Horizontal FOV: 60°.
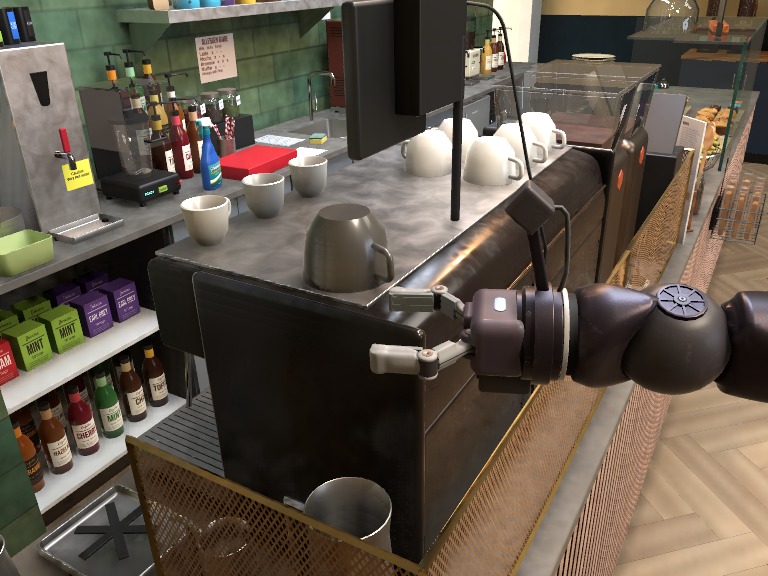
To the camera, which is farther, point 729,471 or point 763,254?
point 763,254

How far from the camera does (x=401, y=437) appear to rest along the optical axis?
2.397 feet

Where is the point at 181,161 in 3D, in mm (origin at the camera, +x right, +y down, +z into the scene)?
(-814, -508, 2658)

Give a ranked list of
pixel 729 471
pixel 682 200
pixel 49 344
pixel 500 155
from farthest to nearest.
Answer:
1. pixel 729 471
2. pixel 49 344
3. pixel 682 200
4. pixel 500 155

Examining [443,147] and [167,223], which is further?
[167,223]

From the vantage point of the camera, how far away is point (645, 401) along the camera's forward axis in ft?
5.670

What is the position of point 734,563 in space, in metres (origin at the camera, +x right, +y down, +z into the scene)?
(1.071, 0.841, 2.020)

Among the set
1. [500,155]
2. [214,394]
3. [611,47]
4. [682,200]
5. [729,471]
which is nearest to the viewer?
[214,394]

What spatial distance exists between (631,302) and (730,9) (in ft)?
22.525

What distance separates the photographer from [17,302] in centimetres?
249.1

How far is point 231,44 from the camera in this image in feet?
10.483

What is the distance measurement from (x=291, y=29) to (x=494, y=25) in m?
4.258

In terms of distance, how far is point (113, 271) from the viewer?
2.564 meters

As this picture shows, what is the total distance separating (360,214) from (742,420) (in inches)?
97.19

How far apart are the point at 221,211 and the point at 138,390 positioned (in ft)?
6.019

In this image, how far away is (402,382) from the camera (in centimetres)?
69.8

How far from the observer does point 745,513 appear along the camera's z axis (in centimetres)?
220.1

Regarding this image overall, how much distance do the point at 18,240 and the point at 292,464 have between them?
1.525 metres

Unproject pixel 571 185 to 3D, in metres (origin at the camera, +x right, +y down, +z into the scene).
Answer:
(0.334, -0.182, 1.177)

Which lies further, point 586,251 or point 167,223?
point 167,223

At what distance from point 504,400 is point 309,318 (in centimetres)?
39.6

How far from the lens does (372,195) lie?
1065 mm

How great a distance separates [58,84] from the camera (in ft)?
6.712
